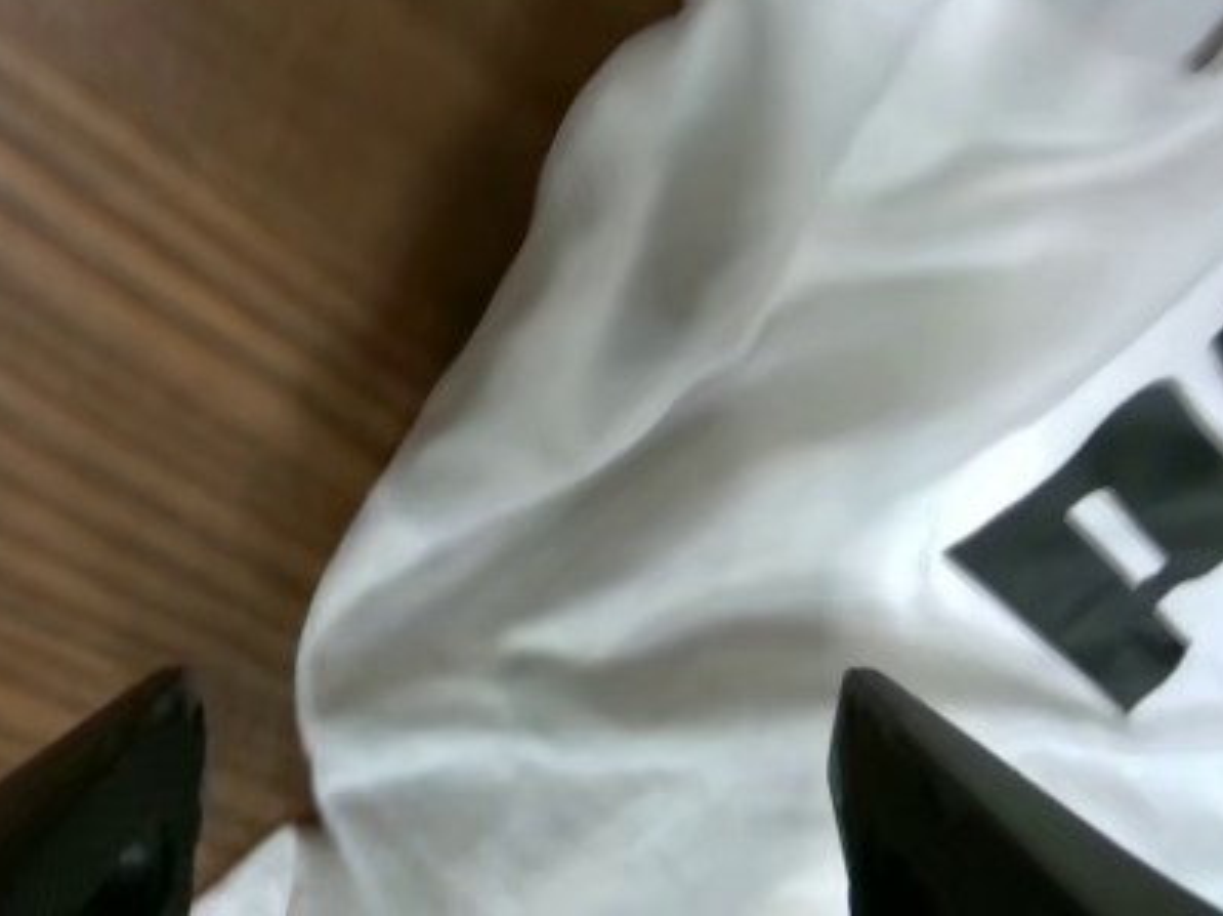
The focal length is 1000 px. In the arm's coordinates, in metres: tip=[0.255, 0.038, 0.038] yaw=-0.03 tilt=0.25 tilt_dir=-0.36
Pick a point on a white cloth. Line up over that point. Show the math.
White cloth: pixel (917, 222)
Spot straight below the gripper: (431, 422)
Offset right in the picture: about 0.071 m
Offset up in the picture: about 0.022 m
Picture right, in the arm's axes = (cos(yaw), sin(yaw)) = (cos(-0.03), sin(-0.03)) = (1.000, -0.030)
Picture up, in the arm's axes = (-sin(yaw), cos(yaw)) = (0.030, 1.000)
Move = offset right * picture right + offset up * picture up = 0.071 * (1.000, -0.030) + 0.022 * (0.030, 1.000) = (0.072, 0.020) m
Target = tip + move = (0.255, 0.038) + (0.072, 0.020) = (0.327, 0.058) m
Distance to move = sqrt(0.072^2 + 0.020^2) = 0.075 m
Lined up before the move (within 0.02 m)? 0.075 >= 0.02, so no
